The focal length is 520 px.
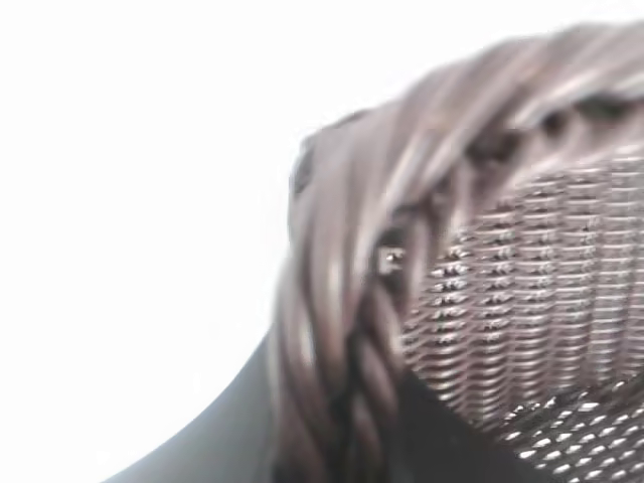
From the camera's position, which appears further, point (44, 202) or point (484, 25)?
point (484, 25)

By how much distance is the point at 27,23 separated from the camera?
15.2 cm

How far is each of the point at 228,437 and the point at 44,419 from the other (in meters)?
0.152

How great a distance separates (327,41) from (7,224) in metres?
0.124

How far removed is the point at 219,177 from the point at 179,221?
0.071 feet

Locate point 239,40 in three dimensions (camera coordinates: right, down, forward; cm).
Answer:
(-3.0, -6.4, 17.9)

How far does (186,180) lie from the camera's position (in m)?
0.186

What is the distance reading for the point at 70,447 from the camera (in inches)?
7.51

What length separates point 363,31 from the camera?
195 mm

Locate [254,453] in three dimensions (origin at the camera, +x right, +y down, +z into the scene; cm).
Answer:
(-0.9, 2.7, 6.3)

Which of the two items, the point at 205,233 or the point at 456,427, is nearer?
the point at 456,427

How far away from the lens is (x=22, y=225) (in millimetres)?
166

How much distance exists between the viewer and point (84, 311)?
0.185 metres

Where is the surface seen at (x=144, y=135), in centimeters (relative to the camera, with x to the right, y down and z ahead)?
(-6.1, -3.1, 17.2)

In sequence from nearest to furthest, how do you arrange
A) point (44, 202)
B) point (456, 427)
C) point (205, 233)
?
point (456, 427)
point (44, 202)
point (205, 233)

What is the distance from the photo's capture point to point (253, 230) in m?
0.202

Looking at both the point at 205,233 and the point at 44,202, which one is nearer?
the point at 44,202

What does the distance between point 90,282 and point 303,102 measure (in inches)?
3.94

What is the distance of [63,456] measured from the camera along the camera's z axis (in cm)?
19.1

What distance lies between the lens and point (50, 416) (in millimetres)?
186

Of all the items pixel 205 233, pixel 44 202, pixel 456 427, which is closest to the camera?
pixel 456 427

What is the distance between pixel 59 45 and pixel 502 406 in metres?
0.199

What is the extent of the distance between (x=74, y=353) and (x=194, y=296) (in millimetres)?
45
